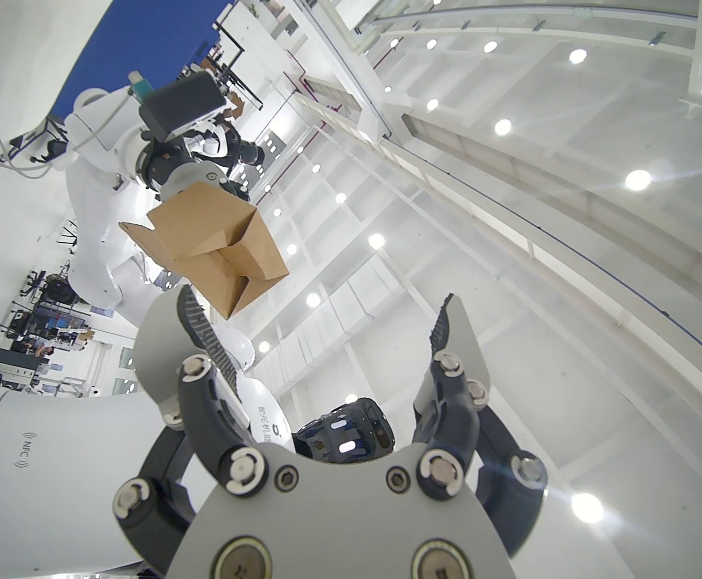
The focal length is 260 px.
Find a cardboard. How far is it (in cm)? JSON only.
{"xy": [208, 236], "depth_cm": 21.2}
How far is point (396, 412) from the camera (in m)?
4.25
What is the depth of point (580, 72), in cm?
340.7
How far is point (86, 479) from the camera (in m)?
0.26
